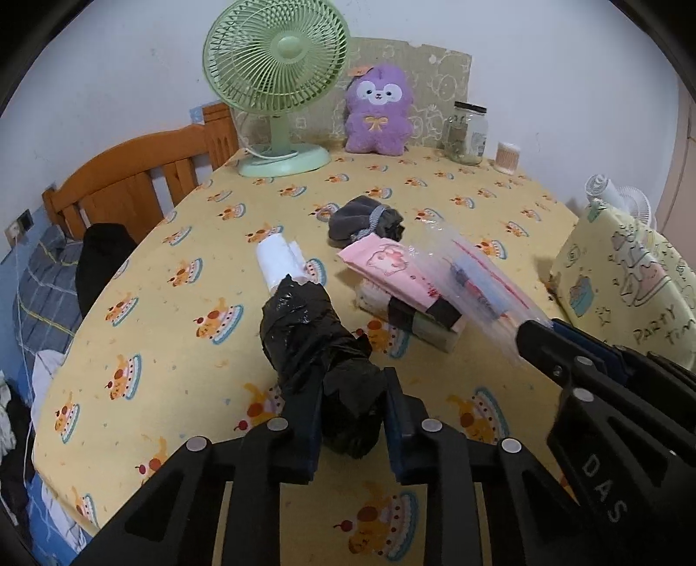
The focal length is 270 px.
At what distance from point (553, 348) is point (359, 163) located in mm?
440

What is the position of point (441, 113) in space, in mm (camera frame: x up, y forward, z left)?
(455, 496, -217)

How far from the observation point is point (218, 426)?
0.406 feet

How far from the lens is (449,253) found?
0.144 metres

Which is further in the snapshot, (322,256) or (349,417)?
(322,256)

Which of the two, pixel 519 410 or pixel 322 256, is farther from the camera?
pixel 322 256

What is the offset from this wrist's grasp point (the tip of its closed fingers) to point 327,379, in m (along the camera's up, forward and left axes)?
(0.005, -0.028, 0.009)

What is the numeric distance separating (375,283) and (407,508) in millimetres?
128

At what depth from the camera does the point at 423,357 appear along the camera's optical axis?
6.25 inches

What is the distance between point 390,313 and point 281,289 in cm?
6.9

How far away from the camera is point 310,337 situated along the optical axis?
0.129 metres

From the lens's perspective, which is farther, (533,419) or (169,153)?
(169,153)

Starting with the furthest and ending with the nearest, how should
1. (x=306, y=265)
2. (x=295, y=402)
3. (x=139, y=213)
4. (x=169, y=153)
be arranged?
(x=139, y=213)
(x=169, y=153)
(x=306, y=265)
(x=295, y=402)

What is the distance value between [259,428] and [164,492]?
3.7 cm

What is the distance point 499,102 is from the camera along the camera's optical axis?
448 millimetres

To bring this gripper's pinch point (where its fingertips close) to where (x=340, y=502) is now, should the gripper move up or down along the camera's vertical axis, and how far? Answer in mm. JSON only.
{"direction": "down", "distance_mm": 57}

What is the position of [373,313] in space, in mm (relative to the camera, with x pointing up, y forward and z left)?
(-6, 183, -15)

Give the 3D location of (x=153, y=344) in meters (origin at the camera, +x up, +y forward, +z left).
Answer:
(-0.030, 0.158, 0.146)

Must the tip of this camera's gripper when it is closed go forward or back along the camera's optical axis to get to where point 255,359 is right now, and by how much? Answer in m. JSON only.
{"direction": "forward", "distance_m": 0.025}

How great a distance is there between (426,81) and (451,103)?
0.082m

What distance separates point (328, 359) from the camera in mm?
119

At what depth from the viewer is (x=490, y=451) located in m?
0.066

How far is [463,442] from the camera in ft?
0.218

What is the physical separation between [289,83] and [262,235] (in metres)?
0.229

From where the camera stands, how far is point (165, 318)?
17.5 centimetres

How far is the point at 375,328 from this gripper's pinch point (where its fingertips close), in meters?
0.050

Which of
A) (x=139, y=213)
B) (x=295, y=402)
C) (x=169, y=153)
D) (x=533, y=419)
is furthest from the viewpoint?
(x=139, y=213)
